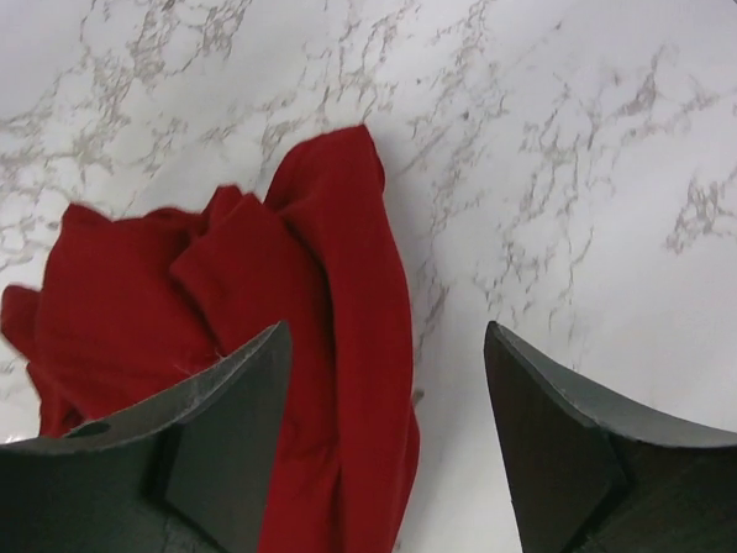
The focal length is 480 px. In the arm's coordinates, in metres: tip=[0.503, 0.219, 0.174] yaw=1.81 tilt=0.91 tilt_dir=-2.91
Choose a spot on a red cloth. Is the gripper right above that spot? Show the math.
Red cloth: at (152, 295)
Going straight down, the gripper lands at: (387, 321)
Error right in the image ≈ -0.105 m
Error up in the image ≈ 0.014 m
Image right, in the arm's axes = (cos(yaw), sin(yaw)) = (cos(1.81), sin(1.81)) = (-0.237, 0.972)
Image up, in the arm's axes = (-sin(yaw), cos(yaw)) = (-0.972, -0.237)
Move = error right * image right + error up * image up = -0.105 * (-0.237, 0.972) + 0.014 * (-0.972, -0.237) = (0.011, -0.105) m
Target = tip + move = (0.503, 0.219) + (0.011, -0.105) = (0.514, 0.114) m
Distance to move = sqrt(0.011^2 + (-0.105)^2) = 0.106 m
Lined up (within 0.02 m)? 0.106 >= 0.02, so no
